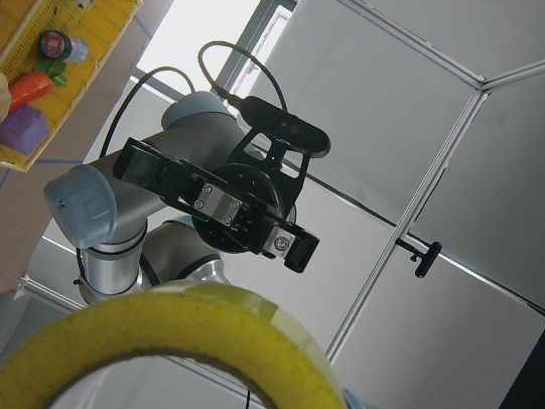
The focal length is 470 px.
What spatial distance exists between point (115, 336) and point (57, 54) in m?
0.784

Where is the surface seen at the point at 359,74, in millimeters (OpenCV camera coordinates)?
(486, -732, 2599)

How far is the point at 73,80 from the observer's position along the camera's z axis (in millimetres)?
887

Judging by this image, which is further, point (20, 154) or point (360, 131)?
point (360, 131)

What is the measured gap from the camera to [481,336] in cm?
262.0

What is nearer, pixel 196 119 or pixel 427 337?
pixel 196 119

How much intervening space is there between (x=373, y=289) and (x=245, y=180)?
1081mm

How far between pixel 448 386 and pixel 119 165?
277.4 cm

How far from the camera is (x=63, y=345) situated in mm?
122

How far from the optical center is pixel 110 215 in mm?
445

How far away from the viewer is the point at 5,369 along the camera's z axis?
4.77 inches

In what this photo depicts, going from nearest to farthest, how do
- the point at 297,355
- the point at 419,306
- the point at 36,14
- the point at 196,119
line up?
the point at 297,355 < the point at 196,119 < the point at 36,14 < the point at 419,306

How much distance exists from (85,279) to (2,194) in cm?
52.2

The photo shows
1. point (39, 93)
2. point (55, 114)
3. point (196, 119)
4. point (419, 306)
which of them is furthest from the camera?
point (419, 306)

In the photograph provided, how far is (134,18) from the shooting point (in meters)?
1.120

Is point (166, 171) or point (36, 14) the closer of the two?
point (166, 171)

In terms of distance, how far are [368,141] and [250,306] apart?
2588 mm

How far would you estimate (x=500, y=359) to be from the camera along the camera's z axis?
2630 millimetres

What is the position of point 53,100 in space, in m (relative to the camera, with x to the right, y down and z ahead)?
(-0.405, -0.193, 0.880)

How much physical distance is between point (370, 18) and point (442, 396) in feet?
7.167

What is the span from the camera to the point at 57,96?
881 millimetres

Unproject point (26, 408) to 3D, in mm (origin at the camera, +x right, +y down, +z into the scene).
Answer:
(-60, 50, 117)

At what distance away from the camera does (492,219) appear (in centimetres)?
264.1
